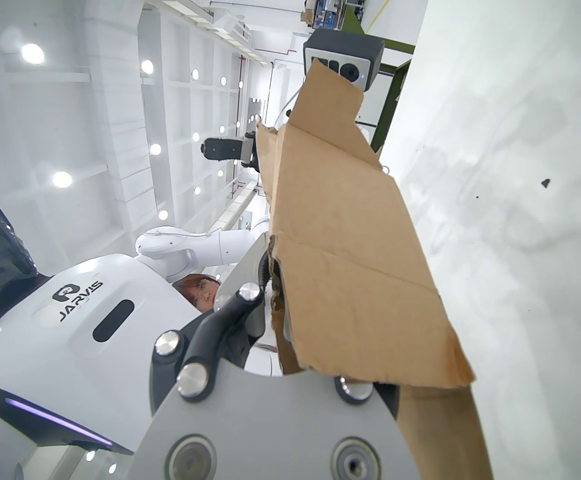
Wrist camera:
(1) What's the distance between the surface at (448, 231) and the surface at (332, 141)? Answer in cm.
Solution: Roughly 27 centimetres.
(2) In this picture, how far from the camera is the surface at (448, 231)? Answer in cm.
Solution: Approximately 29 centimetres.
(3) Can you see whether the surface at (199, 117) or the surface at (106, 81) is farther from the camera?
Solution: Looks like the surface at (199, 117).
(4) From where this photo was taken, how far away is the surface at (332, 141)? Answer in cm.
Solution: Roughly 12 centimetres.
